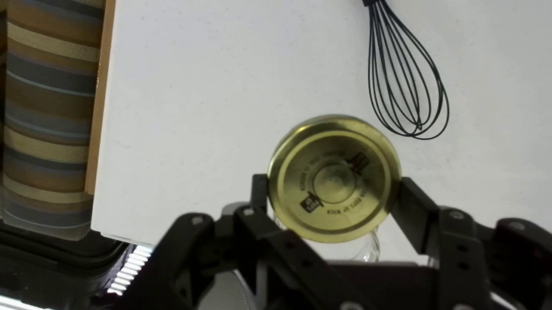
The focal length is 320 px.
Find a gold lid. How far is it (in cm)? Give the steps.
Location: (334, 168)
Edges: (268, 178), (399, 178)
Span in the image = 399 - 268 = 131 px
Actual span ≈ 6.5 cm
Distance from the camera = focal length · actual span / span in the image = 320 · 6.5 / 131 = 15.9 cm
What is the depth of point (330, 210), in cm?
15.9
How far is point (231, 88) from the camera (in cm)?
34.2
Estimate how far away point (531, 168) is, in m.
0.376
